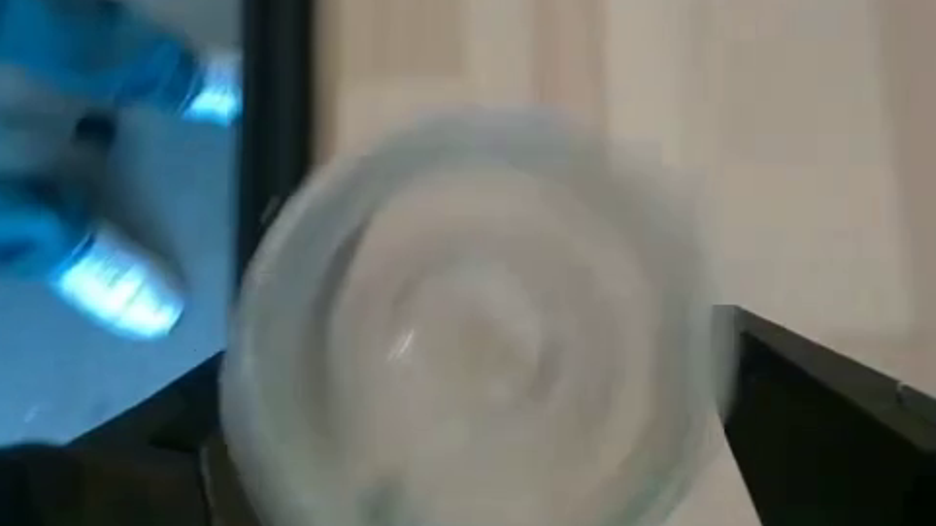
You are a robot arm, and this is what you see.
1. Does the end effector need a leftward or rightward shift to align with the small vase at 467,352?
I'd say left.
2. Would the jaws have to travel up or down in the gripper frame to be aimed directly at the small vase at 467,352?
Go down.
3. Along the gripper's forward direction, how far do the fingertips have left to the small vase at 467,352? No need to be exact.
0.08 meters forward.
